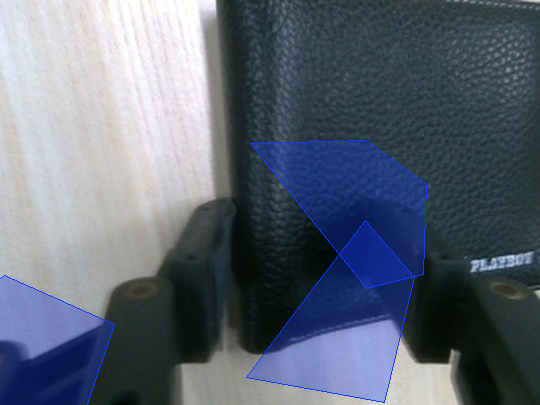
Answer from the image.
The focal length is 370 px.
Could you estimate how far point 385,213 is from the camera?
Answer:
88 millimeters
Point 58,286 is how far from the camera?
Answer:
101 millimeters
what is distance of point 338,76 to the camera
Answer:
95 millimeters
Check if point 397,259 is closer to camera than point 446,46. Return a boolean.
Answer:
true
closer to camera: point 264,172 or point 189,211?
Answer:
point 264,172
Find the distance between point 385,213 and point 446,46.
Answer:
54 millimeters
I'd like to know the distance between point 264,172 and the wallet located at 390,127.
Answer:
38 millimeters
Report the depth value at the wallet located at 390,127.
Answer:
100 millimeters
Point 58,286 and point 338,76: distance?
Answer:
95 millimeters
